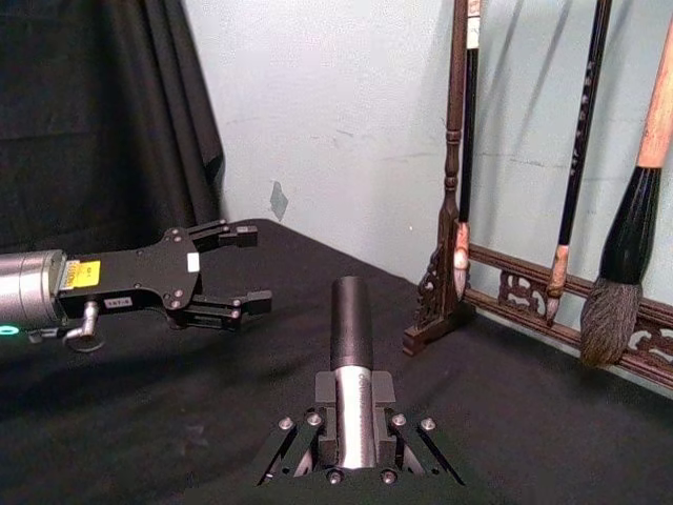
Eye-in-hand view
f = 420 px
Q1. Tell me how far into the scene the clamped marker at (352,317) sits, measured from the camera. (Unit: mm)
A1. 167

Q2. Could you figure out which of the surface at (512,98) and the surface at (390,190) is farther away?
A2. surface at (390,190)

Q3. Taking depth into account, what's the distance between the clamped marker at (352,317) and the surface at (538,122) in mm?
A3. 285

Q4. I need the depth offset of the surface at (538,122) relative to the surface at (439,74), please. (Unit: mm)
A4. -68

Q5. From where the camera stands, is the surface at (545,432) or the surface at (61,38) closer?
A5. surface at (545,432)

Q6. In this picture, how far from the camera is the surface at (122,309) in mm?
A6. 307

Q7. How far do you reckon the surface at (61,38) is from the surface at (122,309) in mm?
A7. 698

